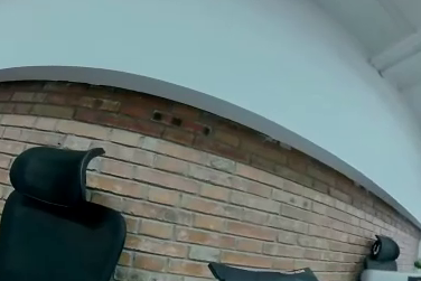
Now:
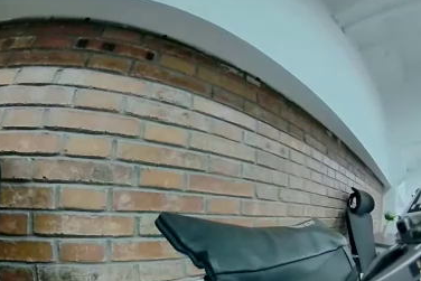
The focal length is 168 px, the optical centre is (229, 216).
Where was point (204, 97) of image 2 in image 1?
[244, 164]
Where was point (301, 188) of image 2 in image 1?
[321, 235]
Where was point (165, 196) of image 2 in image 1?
[209, 235]
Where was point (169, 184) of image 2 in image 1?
[213, 227]
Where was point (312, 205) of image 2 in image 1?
[331, 250]
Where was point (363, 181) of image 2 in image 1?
[394, 227]
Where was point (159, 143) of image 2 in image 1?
[209, 199]
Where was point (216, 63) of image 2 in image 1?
[256, 134]
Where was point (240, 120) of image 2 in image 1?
[270, 180]
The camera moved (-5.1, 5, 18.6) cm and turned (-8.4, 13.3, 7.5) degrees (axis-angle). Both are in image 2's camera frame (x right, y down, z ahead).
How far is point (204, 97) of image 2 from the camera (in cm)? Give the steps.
In image 1: (244, 164)
Lens distortion: too large to triangulate
Estimated depth ~ 44.0 cm
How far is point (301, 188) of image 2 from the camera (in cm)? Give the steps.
In image 1: (321, 235)
Lens distortion: too large to triangulate
Estimated depth ~ 72.6 cm
